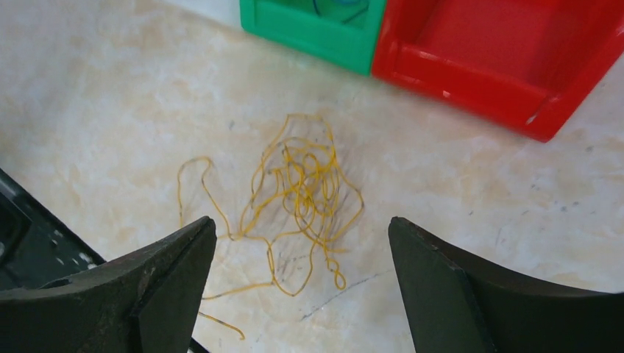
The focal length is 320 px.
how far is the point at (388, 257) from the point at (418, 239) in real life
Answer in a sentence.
The distance from the point at (418, 239) to the point at (388, 257) is 118 mm.
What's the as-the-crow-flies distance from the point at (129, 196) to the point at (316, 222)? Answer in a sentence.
The vector from the point at (129, 196) to the point at (316, 222) has a length of 186 mm.
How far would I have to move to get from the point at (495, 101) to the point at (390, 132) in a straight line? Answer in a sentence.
distance from the point at (495, 101) to the point at (390, 132) is roughly 73 mm
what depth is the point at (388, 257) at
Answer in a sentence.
The z-distance from the camera to the point at (388, 257) is 224 mm.
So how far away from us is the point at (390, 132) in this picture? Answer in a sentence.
The z-distance from the camera to the point at (390, 132) is 243 mm.
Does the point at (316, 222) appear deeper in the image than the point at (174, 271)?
Yep.
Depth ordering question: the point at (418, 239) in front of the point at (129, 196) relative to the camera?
Yep.
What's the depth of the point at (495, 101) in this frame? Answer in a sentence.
The point at (495, 101) has a depth from the camera of 193 mm.
